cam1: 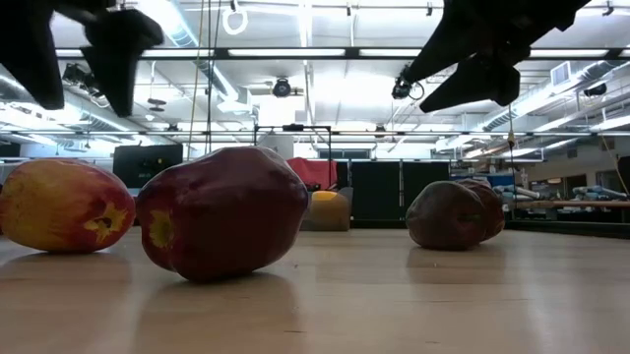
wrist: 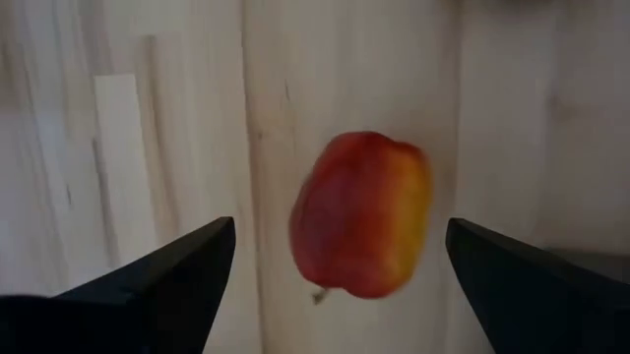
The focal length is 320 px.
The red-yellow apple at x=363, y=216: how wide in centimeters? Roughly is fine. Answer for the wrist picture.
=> In reality, the red-yellow apple at x=363, y=216 is 7 centimeters wide.
